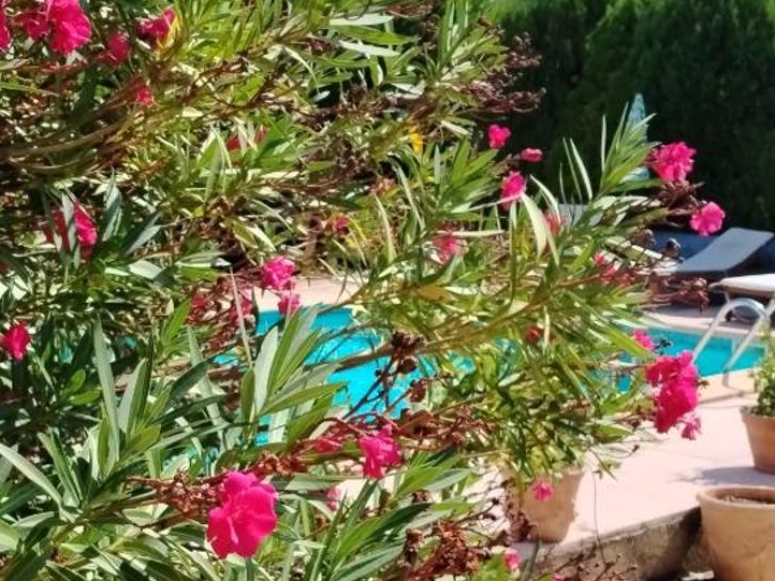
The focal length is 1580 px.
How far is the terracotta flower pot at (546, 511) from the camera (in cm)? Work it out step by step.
Opposite edges: (550, 478), (550, 545)
True span ≈ 26.9 cm
Apparent span = 545 − 478 = 67 px
Depth = focal length × true span / apparent span = 1580 × 26.9 / 67 = 634.4 cm
